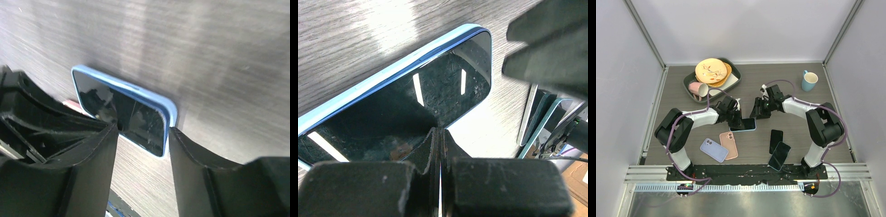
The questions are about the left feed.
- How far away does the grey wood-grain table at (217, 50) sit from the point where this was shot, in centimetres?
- 12.4 centimetres
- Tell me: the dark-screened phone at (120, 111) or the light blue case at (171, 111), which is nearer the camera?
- The light blue case
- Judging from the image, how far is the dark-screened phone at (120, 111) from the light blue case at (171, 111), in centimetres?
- 6.8 centimetres
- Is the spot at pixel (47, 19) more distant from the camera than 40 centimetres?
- Nope
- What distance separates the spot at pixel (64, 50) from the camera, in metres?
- 0.251 metres
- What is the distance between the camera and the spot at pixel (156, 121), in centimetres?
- 17.6 centimetres
